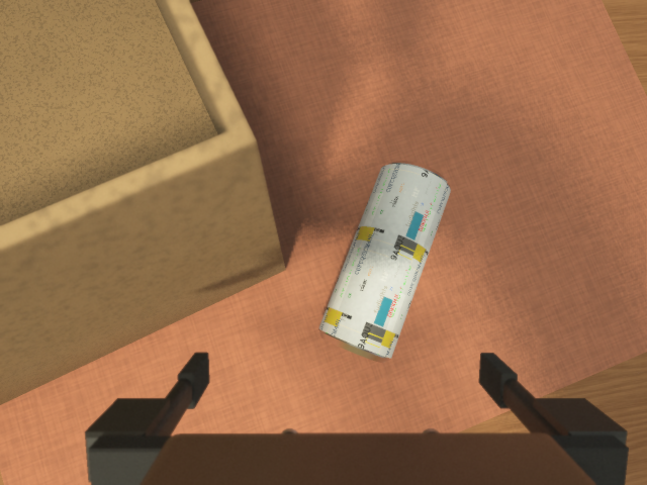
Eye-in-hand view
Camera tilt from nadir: 9 degrees
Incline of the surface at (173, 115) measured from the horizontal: 0 degrees
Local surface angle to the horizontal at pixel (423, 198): 10 degrees
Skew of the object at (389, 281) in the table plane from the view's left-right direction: 68 degrees
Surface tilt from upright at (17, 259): 0 degrees
